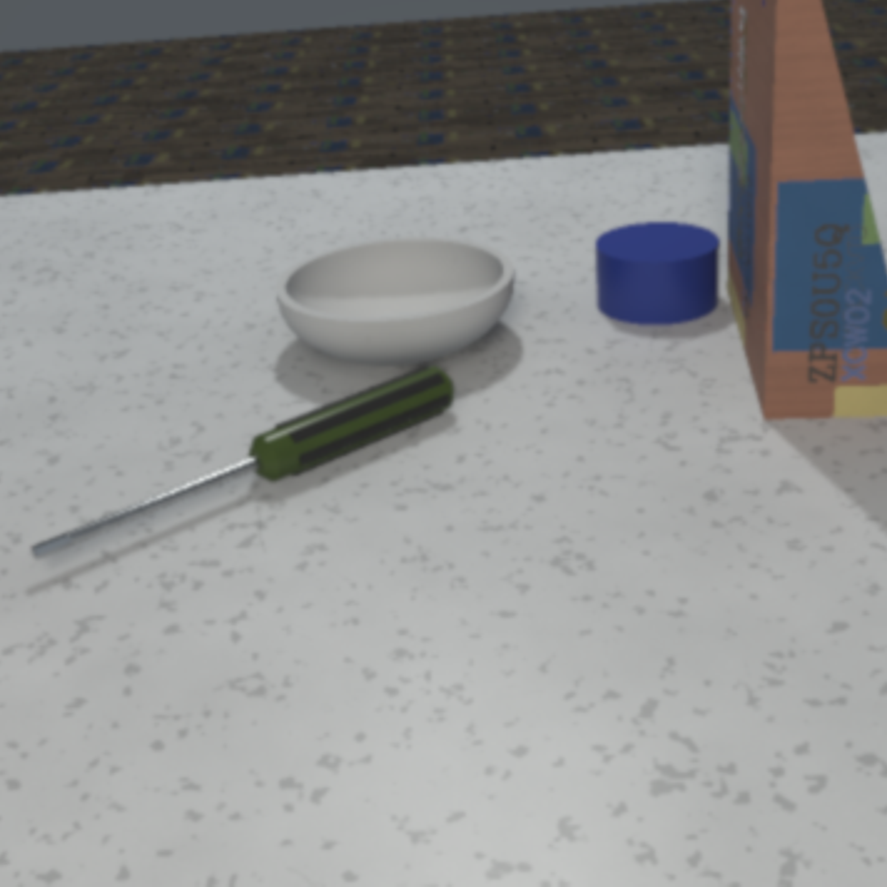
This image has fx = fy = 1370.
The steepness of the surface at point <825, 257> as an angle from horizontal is 90°.
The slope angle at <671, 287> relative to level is 90°.
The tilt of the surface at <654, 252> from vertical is 88°.
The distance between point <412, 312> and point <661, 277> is 9.3 cm.
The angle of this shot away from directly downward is 63°.
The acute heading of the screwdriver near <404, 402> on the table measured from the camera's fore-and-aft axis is 53°.
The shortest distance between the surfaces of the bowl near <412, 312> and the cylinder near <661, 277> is 3.3 cm.
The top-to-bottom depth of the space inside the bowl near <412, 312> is 2.2 cm.
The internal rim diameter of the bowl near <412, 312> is 7.6 cm.
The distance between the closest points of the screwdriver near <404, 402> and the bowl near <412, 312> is 1.6 cm.
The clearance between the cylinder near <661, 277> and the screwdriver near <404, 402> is 8.7 cm.
